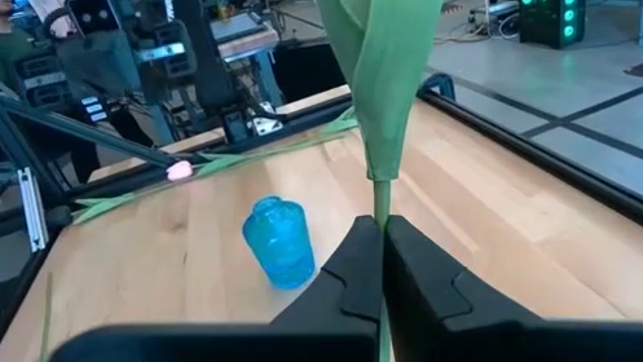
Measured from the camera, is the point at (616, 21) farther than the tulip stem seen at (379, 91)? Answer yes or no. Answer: yes
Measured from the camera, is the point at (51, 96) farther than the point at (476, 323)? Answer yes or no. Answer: yes
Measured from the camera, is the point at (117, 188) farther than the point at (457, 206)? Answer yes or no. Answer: yes
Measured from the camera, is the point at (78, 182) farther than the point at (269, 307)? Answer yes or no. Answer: yes
